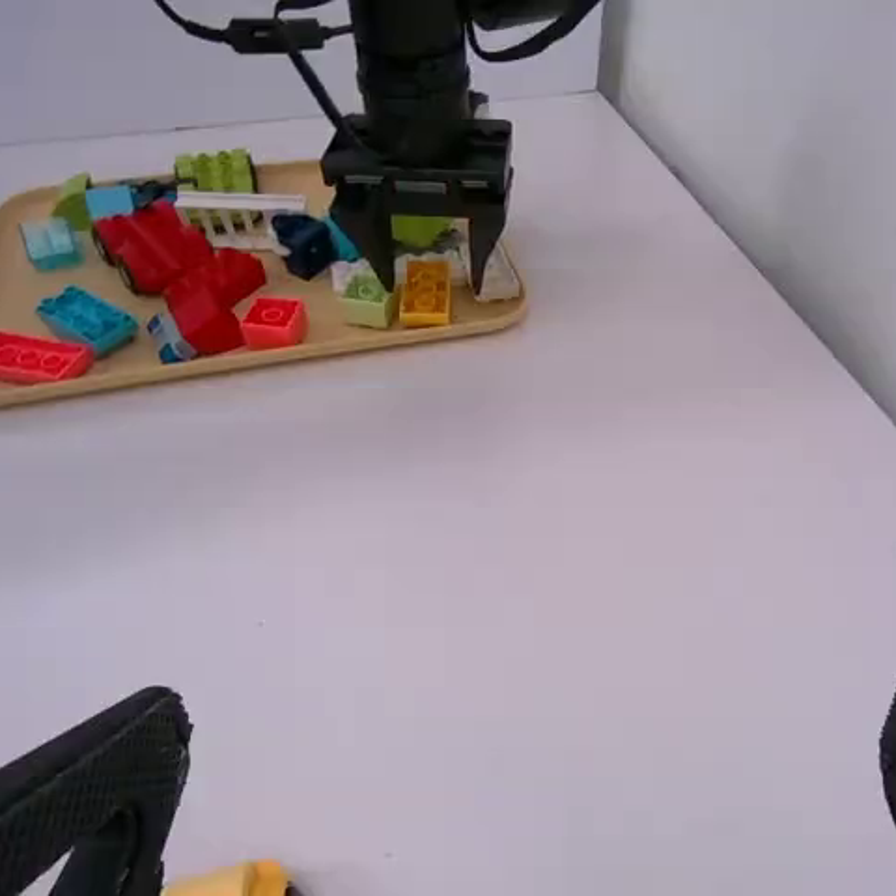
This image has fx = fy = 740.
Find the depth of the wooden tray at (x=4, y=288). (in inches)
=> Approx. 20.6 in
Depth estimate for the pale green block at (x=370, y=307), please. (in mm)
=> Approx. 488 mm
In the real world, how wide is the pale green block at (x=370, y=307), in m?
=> Approx. 0.038 m
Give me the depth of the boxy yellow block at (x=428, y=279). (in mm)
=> Approx. 515 mm
